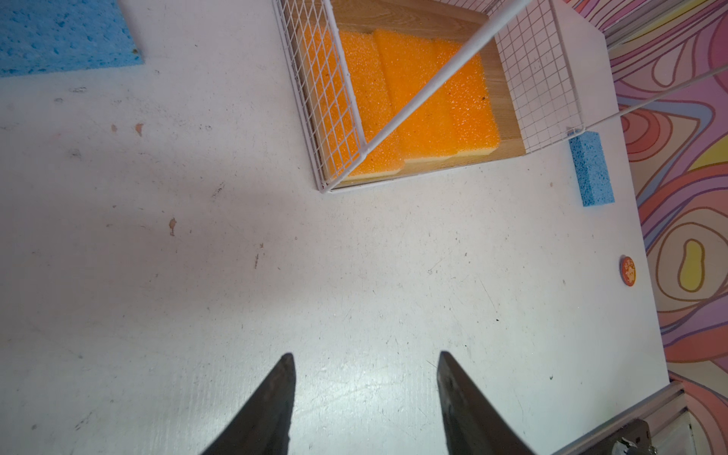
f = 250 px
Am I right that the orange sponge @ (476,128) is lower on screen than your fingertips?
No.

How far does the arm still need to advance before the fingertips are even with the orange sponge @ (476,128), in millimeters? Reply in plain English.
The forward offset of the orange sponge @ (476,128) from the gripper's fingertips along the gripper's pointing direction is 225 mm.

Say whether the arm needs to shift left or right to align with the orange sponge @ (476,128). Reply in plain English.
In the photo, the orange sponge @ (476,128) is found to the right of the gripper.

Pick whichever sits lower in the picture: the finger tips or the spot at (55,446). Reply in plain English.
In the picture, the spot at (55,446) appears lower than the finger tips.

